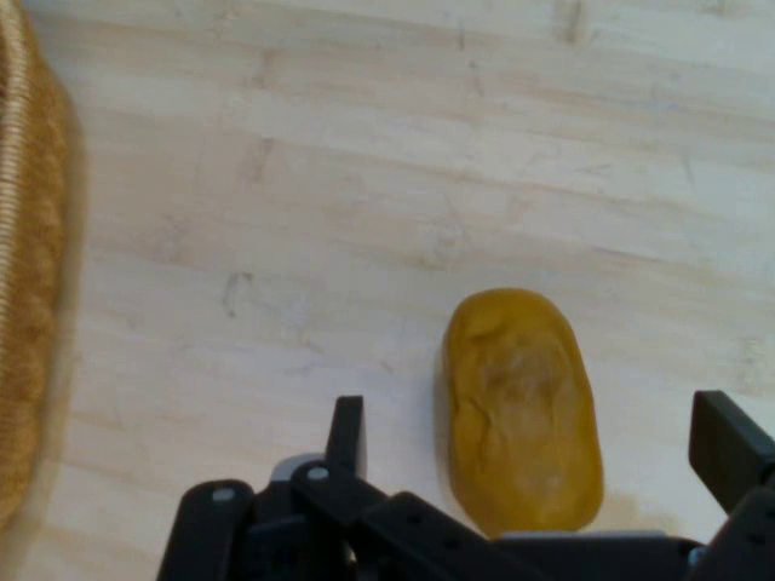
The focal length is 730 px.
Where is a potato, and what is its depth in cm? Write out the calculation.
Position in the image: (521, 413)
Edges: (448, 416), (593, 404)
Size in pixels = √((593 − 448)² + (416 − 404)²) = 145 px
True size ≈ 4.9 cm
Distance from the camera = focal length × true size / size in pixels = 730 × 4.9 / 145 = 24.7 cm
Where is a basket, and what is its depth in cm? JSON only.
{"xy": [27, 279], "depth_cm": 31.0}
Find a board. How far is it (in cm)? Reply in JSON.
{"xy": [365, 182], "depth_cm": 34.4}
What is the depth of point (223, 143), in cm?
36.2
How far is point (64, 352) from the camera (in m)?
0.345
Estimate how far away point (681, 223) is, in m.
0.313
